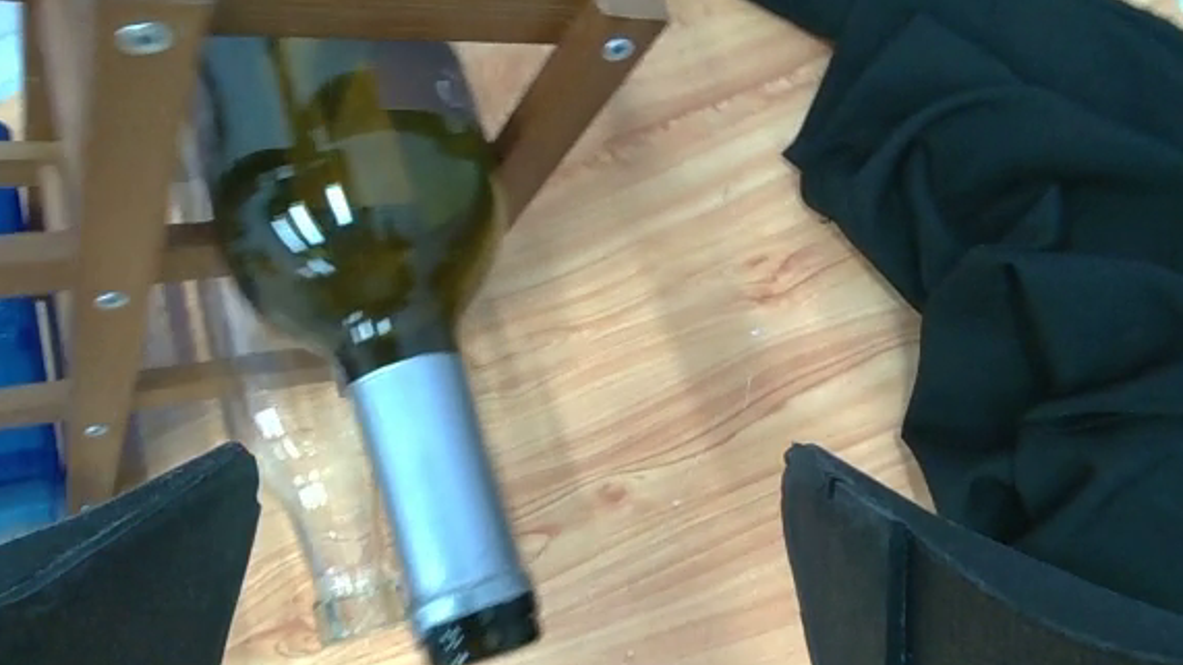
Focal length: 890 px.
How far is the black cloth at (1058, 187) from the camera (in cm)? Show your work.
True size: about 17.0 cm
Endpoints: (922, 465), (1144, 13)
Size in pixels = sqrt((1144 - 922)^2 + (465 - 13)^2) = 504 px
Distance = focal length * true size / size in pixels = 890 * 17.0 / 504 = 30.0 cm
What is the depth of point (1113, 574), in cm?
25.5
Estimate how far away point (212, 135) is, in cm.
21.8
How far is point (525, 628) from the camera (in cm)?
19.3
